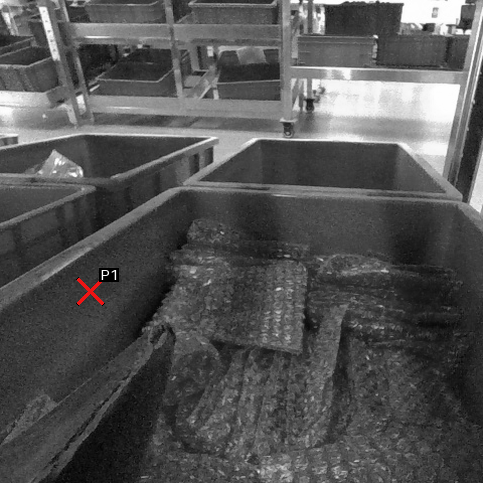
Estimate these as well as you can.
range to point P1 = 30.0cm
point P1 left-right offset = left 16.6cm
